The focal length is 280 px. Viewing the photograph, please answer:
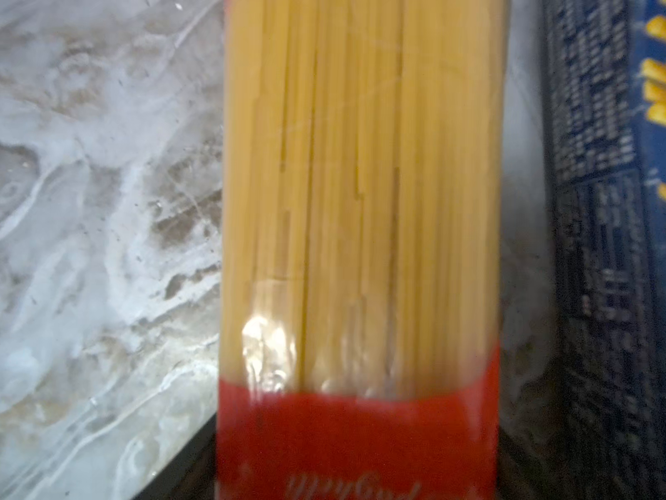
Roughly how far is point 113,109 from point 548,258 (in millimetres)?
161

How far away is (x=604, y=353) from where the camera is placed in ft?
0.232

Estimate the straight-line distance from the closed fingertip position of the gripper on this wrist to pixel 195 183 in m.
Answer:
0.089

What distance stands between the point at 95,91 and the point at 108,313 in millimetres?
74

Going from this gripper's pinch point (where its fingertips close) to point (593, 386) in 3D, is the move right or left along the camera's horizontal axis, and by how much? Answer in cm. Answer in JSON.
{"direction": "right", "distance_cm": 6.9}

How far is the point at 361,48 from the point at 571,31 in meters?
0.060

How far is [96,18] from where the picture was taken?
0.341 feet

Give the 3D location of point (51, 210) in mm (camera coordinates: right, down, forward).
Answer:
(-99, -13, 106)

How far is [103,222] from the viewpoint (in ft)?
0.342

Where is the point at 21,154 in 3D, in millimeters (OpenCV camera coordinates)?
(-110, -32, 106)

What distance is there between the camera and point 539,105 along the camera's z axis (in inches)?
3.64

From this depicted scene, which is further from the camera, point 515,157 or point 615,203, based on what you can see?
point 515,157

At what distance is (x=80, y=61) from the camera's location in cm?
10.5

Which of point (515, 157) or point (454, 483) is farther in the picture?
point (515, 157)

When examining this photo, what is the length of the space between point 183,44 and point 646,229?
14.7cm

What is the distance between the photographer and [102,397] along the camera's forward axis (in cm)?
10.5

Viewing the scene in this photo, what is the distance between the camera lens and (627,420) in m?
0.067

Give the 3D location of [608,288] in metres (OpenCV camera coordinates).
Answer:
(0.072, 0.009, 0.069)

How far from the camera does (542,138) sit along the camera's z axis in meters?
0.093

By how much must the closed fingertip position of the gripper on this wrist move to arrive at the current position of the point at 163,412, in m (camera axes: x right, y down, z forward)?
(-0.064, 0.004, 0.008)

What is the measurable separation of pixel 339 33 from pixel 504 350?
10.5 cm

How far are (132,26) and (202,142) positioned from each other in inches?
1.82

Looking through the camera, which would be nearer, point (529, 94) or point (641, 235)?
point (641, 235)

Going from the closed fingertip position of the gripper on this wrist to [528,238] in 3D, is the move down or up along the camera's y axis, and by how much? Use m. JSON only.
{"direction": "up", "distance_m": 0.053}

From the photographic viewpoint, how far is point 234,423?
0.062 metres
